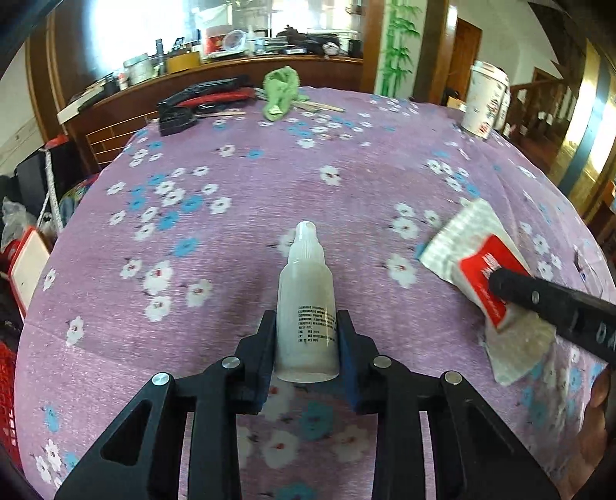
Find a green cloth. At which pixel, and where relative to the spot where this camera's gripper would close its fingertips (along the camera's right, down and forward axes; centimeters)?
(281, 92), offset (-4.3, -31.8, 20.8)

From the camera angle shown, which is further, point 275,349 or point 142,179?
point 142,179

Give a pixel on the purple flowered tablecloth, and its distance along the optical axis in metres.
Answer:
[270,185], 0.211 metres

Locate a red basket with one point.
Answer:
(6, 385)

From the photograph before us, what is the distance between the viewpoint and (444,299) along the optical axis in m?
0.143

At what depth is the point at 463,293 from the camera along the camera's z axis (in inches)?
5.53

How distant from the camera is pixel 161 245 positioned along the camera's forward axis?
0.534 feet

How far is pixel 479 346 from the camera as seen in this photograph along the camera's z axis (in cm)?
11.9

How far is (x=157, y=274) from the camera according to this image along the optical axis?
0.481 feet

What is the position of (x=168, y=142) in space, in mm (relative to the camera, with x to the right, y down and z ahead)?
(-208, -171, 285)

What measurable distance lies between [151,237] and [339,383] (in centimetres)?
17.9

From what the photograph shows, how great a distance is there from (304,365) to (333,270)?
78 millimetres

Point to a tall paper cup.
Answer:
(485,104)

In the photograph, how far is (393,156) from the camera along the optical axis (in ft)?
0.859

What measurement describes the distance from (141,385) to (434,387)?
0.488ft

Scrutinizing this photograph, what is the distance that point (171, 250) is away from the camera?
16.1cm

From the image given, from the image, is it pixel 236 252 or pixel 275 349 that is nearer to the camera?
pixel 275 349

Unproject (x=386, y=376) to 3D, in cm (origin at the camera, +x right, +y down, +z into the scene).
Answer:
(2.7, 4.1, 7.0)

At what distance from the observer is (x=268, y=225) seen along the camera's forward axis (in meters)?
0.178

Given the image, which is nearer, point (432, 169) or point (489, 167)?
point (432, 169)

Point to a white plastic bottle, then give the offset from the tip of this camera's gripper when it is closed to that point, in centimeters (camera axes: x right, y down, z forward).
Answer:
(308, 308), offset (0.1, -1.1, -2.5)

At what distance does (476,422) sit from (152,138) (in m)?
0.461
